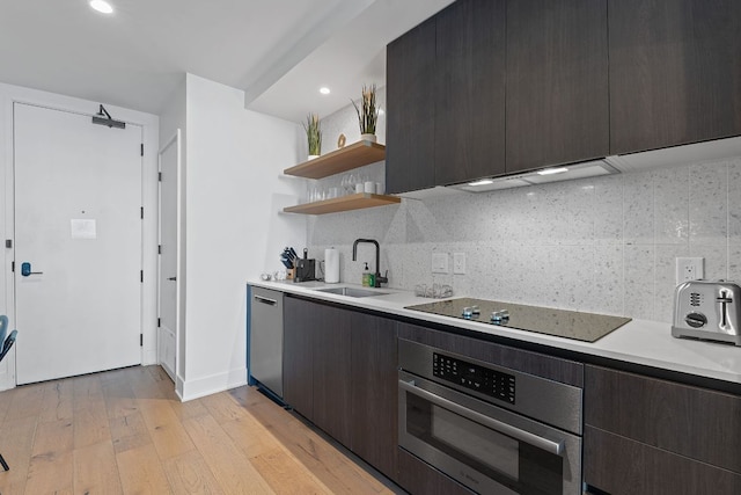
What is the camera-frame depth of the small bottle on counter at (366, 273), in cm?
271.3
